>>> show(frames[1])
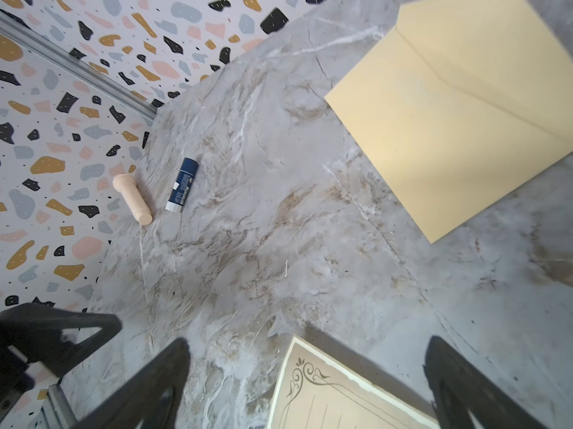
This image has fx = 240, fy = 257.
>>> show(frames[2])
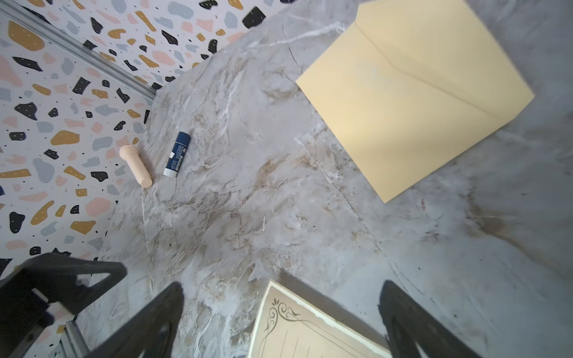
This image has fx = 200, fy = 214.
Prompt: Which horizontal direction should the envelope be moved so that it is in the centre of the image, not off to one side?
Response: Left

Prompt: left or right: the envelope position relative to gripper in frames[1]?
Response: Right

